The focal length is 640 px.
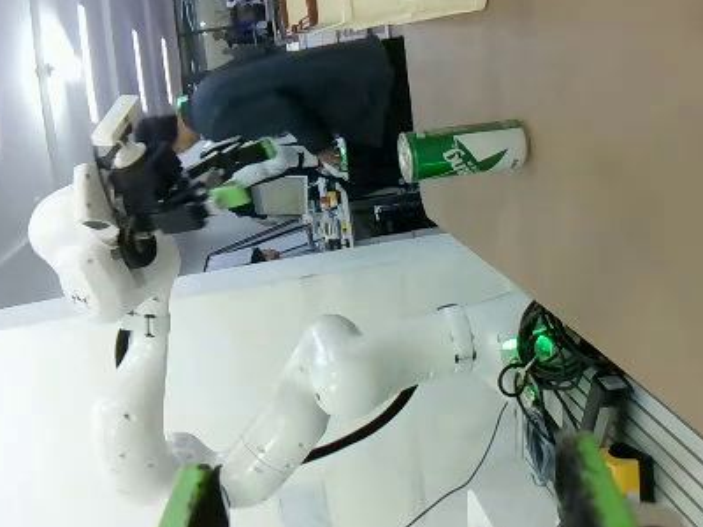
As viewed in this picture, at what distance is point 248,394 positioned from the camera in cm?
195.8

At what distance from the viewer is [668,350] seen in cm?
45.4

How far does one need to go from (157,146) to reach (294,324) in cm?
128.7

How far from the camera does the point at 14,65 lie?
320.2 cm

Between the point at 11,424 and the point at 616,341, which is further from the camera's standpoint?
the point at 11,424

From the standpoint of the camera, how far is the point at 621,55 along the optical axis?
0.447 metres

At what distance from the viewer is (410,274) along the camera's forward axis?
6.336 feet

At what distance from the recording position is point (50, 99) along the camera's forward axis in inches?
145.75

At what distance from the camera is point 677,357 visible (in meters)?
0.440

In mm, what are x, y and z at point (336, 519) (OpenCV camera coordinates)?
(-65, 949, 2230)

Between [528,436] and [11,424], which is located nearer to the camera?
[528,436]

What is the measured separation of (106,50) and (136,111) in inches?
188.16

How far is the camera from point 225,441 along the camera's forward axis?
2008 mm

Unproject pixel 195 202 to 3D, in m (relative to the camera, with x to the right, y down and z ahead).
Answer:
(-0.162, -0.063, 0.645)

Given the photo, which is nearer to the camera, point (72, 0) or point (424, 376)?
point (424, 376)

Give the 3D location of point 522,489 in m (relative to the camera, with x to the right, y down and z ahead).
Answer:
(0.334, 0.445, 1.163)

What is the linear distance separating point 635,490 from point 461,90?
58.3 cm

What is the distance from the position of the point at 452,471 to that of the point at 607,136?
1.996m

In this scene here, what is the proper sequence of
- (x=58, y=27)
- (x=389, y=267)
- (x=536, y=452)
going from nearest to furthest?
1. (x=536, y=452)
2. (x=389, y=267)
3. (x=58, y=27)

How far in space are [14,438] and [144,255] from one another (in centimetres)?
162.9

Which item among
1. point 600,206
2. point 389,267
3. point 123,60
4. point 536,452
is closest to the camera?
point 600,206

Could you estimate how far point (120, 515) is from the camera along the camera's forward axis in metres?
2.068

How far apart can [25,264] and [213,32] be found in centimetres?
351.9
